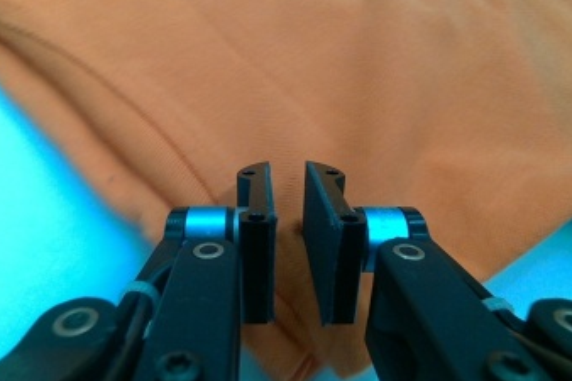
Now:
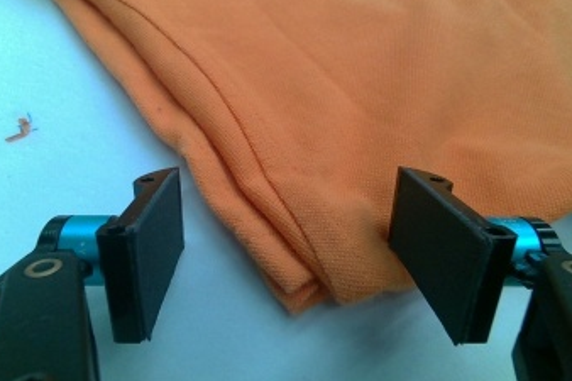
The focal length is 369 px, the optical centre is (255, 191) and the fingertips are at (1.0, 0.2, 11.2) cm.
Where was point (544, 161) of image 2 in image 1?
[517, 172]
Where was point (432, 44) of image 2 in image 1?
[397, 41]
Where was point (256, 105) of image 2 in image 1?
[219, 155]
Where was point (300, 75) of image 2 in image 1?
[261, 102]
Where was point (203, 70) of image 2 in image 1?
[153, 122]
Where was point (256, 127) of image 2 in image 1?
[224, 187]
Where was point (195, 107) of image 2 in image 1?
[153, 174]
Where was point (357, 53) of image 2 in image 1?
[319, 61]
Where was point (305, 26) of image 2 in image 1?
[258, 34]
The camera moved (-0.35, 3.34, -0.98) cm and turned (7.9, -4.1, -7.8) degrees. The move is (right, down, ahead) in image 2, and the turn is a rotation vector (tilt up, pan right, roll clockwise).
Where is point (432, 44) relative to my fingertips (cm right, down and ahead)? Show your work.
In image 1: (397, 41)
Lens distortion: small
With the camera's turn undone = (397, 41) rotated by (-7.9, 4.1, 7.8) degrees = (437, 115)
Shift in y = 115 - 44 = 71 px
Pixels from centre = 115 - 191 = -76 px
Depth = (focal length × move down - pixels from centre × move ahead) / shift = (369 × 3.34 - (-76) × (-0.98)) / 71 = (1232.46 - 74.48) / 71 = 1157.98 / 71 = 16.3 cm
Right of the camera = (x - centre x) × depth / focal length = (432 - 255) × 16.3 / 369 = 7.8 cm
Down from the camera = (y - centre y) × depth / focal length = (44 - 191) × 16.3 / 369 = -6.5 cm
Offset = (right, down, depth) - fingertips = (7.8, -6.5, 16.3) - (1.0, 0.2, 11.2) = (6.8, -6.7, 5.1) cm
Between the fingers? no
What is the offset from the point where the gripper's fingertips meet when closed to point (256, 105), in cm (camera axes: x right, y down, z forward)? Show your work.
In image 1: (219, 155)
Lens distortion: small
With the camera's turn undone = (219, 155) rotated by (-7.9, 4.1, 7.8) degrees = (247, 203)
Shift in y = 203 - 105 = 98 px
Pixels from centre = 203 - 191 = 12 px
Depth = (focal length × move down - pixels from centre × move ahead) / shift = (369 × 3.34 - 12 × (-0.98)) / 98 = (1232.46 - (-11.76)) / 98 = 1244.22 / 98 = 12.7 cm
Right of the camera = (x - centre x) × depth / focal length = (256 - 255) × 12.7 / 369 = 0.0 cm
Down from the camera = (y - centre y) × depth / focal length = (105 - 191) × 12.7 / 369 = -3.0 cm
Offset = (right, down, depth) - fingertips = (0.0, -3.0, 12.7) - (1.0, 0.2, 11.2) = (-1.0, -3.2, 1.5) cm
Between the fingers? no
